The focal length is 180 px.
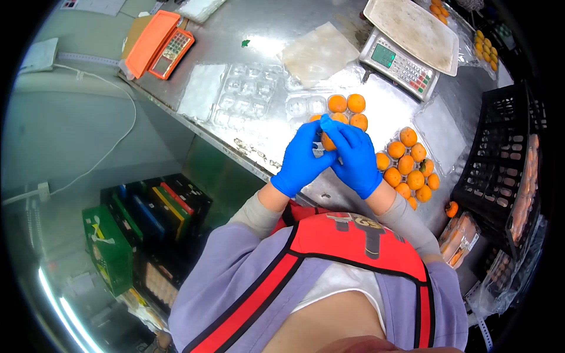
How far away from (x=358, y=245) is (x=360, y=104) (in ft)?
1.127

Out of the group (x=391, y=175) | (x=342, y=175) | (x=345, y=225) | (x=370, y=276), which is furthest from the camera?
(x=391, y=175)

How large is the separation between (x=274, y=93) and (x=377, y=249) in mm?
449

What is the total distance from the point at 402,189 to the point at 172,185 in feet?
4.874

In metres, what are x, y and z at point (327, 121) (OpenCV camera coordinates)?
(0.087, -0.087, 0.288)

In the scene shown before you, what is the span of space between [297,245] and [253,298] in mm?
92

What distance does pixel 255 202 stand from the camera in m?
0.345

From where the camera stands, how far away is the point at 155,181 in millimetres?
1230

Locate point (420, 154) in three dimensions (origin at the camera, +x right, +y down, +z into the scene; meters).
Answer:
(0.383, -0.051, 0.364)

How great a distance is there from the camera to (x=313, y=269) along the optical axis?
0.196 meters

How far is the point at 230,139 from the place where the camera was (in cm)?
53.4

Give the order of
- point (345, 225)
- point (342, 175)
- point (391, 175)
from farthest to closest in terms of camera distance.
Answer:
1. point (391, 175)
2. point (342, 175)
3. point (345, 225)

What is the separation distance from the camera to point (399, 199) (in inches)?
11.60

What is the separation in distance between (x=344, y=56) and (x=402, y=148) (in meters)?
0.293

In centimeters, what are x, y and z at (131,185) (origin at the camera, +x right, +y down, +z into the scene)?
(-104.1, 8.8, 100.8)

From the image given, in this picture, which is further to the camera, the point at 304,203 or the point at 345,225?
the point at 304,203

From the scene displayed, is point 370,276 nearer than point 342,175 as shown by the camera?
Yes

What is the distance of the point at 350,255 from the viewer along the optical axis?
205mm

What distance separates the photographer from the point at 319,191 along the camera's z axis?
495 mm

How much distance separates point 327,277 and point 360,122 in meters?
0.361

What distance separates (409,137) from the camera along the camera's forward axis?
37.2cm

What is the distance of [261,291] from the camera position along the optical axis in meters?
0.172

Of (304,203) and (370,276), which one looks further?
(304,203)
